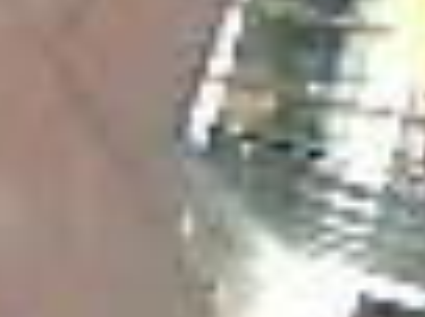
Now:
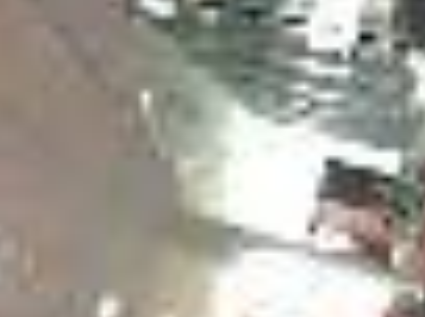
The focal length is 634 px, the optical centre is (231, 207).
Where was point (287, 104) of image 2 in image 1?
[318, 237]
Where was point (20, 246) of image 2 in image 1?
out of view
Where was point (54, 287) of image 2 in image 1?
out of view
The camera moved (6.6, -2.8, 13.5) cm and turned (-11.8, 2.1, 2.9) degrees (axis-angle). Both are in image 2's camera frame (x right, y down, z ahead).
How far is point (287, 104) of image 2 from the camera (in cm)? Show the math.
In image 1: (318, 237)
Lens distortion: small
With the camera's turn undone = (318, 237) rotated by (11.8, -2.1, -2.9) degrees = (293, 102)
Disparity in x = 293 - 287 = 6 px, too small to triangulate
Depth by eye: about 499.1 cm
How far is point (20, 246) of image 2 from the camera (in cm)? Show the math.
In image 1: out of view, so can't triangulate
Depth by eye: about 356.6 cm
